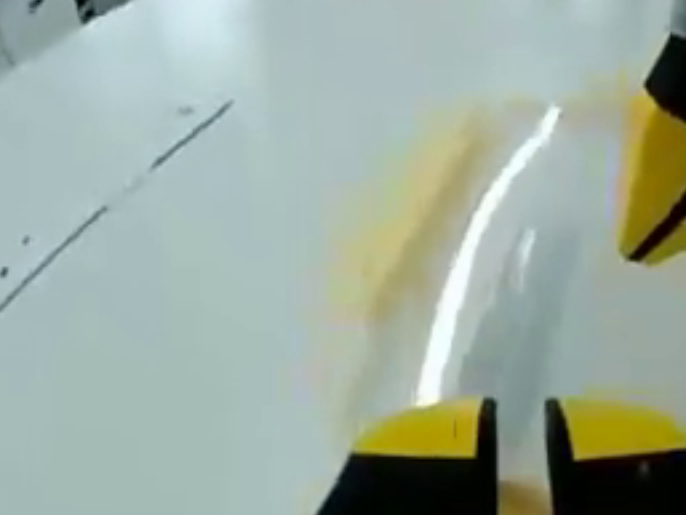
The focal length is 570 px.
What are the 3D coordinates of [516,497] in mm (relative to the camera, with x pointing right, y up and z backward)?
(56, -91, -189)

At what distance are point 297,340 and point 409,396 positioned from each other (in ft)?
0.215

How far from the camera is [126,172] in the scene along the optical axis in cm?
44.9

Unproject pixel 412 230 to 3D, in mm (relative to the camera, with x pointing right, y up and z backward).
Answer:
(40, 15, -320)

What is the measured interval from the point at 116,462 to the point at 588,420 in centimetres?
22.1

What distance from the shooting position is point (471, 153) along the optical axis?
1.206ft

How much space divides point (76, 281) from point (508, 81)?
1.219 ft

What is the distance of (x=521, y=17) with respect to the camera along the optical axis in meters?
0.557

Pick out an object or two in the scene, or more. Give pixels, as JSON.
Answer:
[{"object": "white table", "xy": [46, 380]}]

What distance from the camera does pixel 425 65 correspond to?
49.6 centimetres

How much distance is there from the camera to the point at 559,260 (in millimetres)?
274

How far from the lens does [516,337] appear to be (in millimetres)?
246

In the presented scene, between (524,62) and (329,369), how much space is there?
34.8cm

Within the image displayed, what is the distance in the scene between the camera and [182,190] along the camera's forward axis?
40.9cm

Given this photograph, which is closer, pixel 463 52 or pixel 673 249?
pixel 673 249

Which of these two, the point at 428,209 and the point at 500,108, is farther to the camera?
the point at 500,108

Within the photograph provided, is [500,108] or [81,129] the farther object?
[81,129]

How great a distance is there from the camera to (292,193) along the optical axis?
14.81 inches
